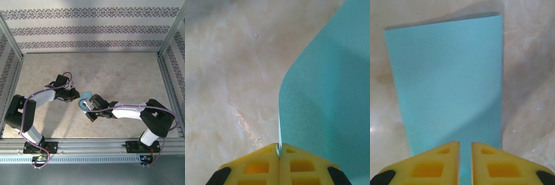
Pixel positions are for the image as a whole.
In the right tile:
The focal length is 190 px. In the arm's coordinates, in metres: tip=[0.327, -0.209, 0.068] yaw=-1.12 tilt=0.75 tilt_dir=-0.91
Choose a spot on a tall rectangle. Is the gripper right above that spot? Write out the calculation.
Tall rectangle: pixel (448, 80)
Going straight down, the gripper lands at: (413, 113)
Offset right in the image: about 0.030 m
Offset up in the image: about 0.018 m
Image right, in the arm's axes = (cos(yaw), sin(yaw)) = (cos(-1.12), sin(-1.12)) = (0.436, -0.900)
Image up, in the arm's axes = (-sin(yaw), cos(yaw)) = (0.900, 0.436)
Move = offset right * image right + offset up * image up = 0.030 * (0.436, -0.900) + 0.018 * (0.900, 0.436) = (0.029, -0.019) m
Goal = tip + move = (0.327, -0.209) + (0.029, -0.019) = (0.356, -0.228) m
Length of the move = sqrt(0.029^2 + (-0.019)^2) = 0.035 m
Lined up (within 0.02 m)? 0.035 >= 0.02, so no
